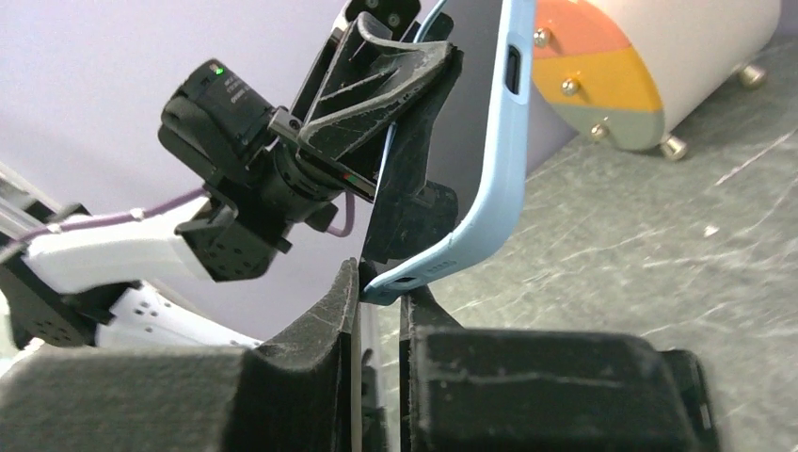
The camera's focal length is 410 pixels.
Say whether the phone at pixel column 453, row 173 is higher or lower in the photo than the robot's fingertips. higher
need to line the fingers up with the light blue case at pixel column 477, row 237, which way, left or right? right
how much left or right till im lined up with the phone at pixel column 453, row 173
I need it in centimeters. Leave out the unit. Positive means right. 1.8
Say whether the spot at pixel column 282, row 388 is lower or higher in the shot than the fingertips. lower
